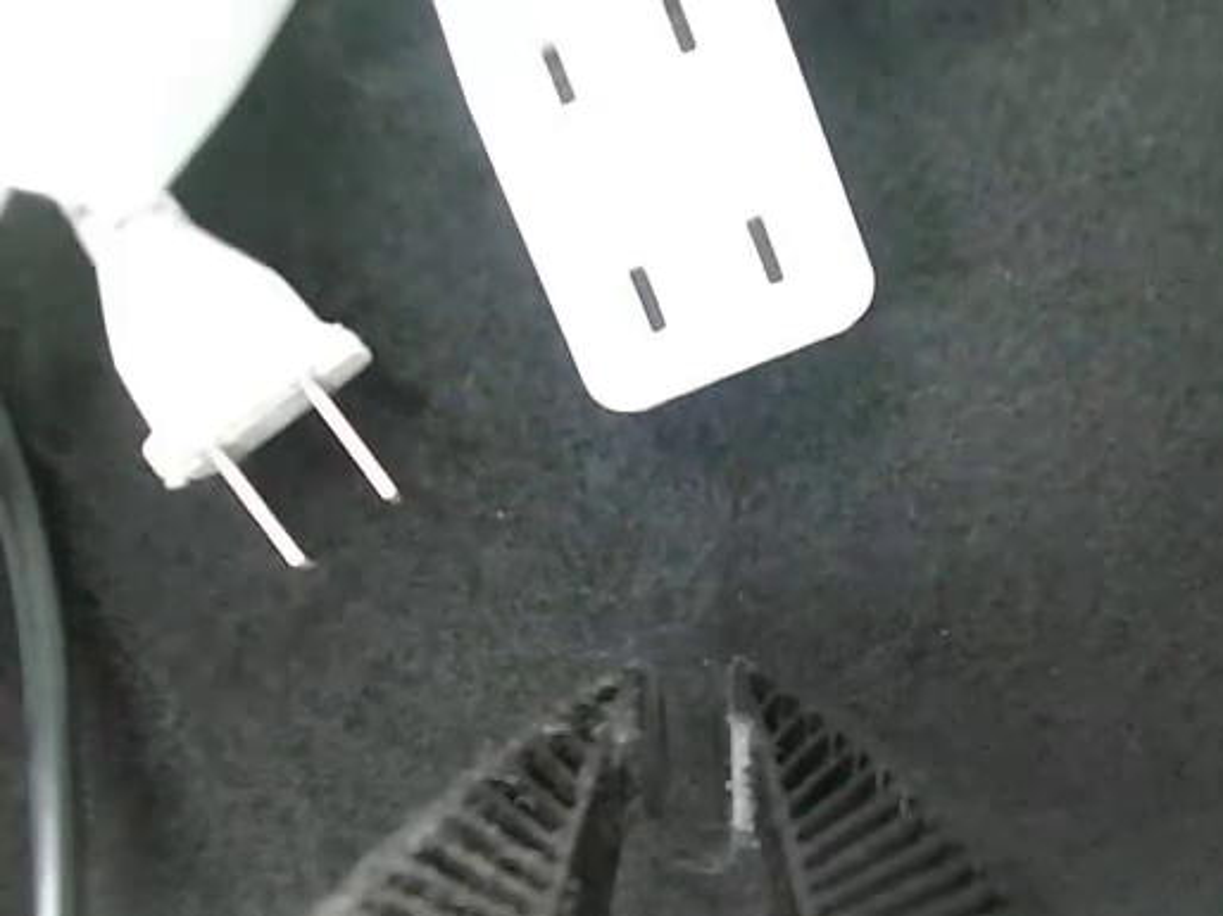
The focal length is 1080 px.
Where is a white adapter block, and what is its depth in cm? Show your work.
Pixel: (653, 136)
Edges: (515, 215), (809, 99)
Span in pixels = sqrt((809 - 515)^2 + (215 - 99)^2) = 316 px
Actual span: about 3.1 cm
Depth = focal length * actual span / span in pixels = 1080 * 3.1 / 316 = 10.6 cm
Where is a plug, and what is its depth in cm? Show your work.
Pixel: (224, 355)
Edges: (137, 403), (352, 335)
Span in pixels = sqrt((352 - 137)^2 + (403 - 335)^2) = 225 px
Actual span: about 2.3 cm
Depth = focal length * actual span / span in pixels = 1080 * 2.3 / 225 = 11.0 cm
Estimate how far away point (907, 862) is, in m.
0.096
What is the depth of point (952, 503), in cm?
12.8
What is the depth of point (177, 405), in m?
0.112
